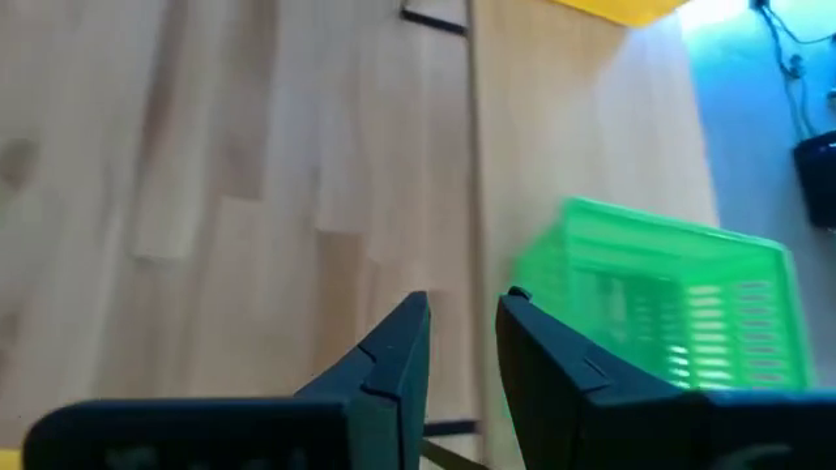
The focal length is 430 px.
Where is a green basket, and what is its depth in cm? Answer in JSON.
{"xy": [672, 287], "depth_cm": 26.1}
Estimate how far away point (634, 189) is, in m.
0.283
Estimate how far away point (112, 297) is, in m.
0.279
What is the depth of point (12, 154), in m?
0.276
